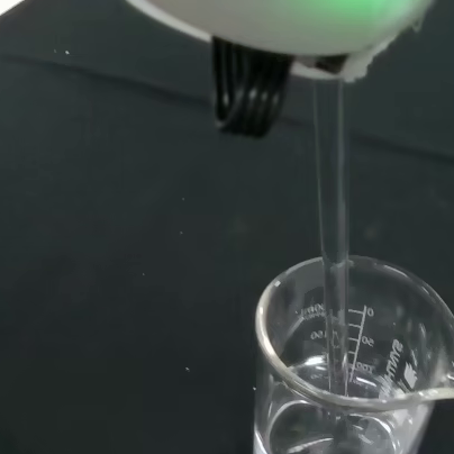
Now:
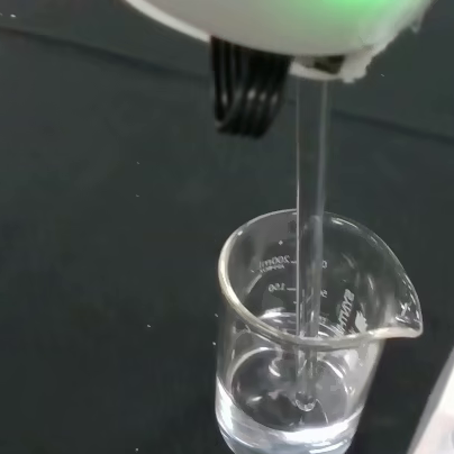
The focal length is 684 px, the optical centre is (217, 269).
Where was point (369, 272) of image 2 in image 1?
[420, 320]
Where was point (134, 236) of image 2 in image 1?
[176, 273]
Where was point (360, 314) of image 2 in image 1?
[409, 366]
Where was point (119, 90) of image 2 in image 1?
[168, 125]
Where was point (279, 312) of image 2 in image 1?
[321, 360]
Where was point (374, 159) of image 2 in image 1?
[428, 196]
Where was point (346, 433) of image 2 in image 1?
out of view
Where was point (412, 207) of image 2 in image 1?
out of view
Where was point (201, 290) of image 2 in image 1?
[243, 331]
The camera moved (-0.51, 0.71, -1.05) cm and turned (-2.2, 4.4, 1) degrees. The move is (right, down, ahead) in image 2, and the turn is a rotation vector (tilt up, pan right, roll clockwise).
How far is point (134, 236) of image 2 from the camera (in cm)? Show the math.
Match in image 1: (176, 273)
Lens distortion: small
With the camera's turn undone = (176, 273) rotated by (2.2, -4.4, -1) degrees = (123, 248)
Shift in y = 248 - 236 = 12 px
Pixels from centre = 248 - 269 = -21 px
Depth = (focal length · move down - pixels from centre · move ahead) / shift = (684 · 0.71 - (-21) · (-1.05)) / 12 = (485.64 - 22.05) / 12 = 463.59 / 12 = 38.6 cm
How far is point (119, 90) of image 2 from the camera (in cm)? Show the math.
Match in image 1: (168, 125)
Lens distortion: small
With the camera's turn undone = (168, 125) rotated by (2.2, -4.4, -1) degrees = (111, 97)
Shift in x = 111 - 119 = -8 px, too small to triangulate
Depth ≈ 49.4 cm
